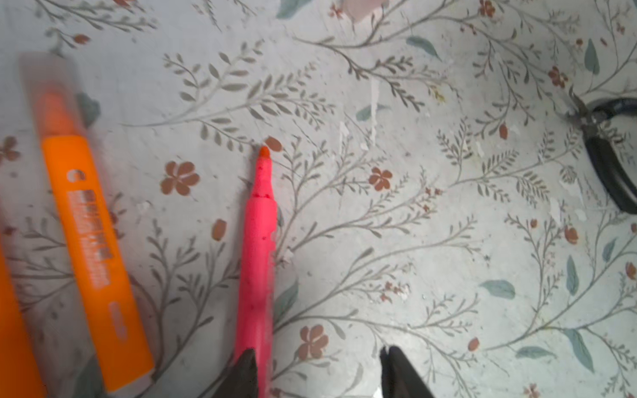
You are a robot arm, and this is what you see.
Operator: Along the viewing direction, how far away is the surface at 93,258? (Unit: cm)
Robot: 11.0 cm or so.
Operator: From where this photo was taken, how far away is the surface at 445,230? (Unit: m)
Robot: Close to 0.169 m.
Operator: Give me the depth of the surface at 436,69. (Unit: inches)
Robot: Somewhere near 7.5 in.
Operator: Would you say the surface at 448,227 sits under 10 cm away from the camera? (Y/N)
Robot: N
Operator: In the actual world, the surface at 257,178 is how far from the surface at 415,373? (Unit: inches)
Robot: I'd say 3.7 in.
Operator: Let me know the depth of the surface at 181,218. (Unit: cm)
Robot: That's 13.2 cm.
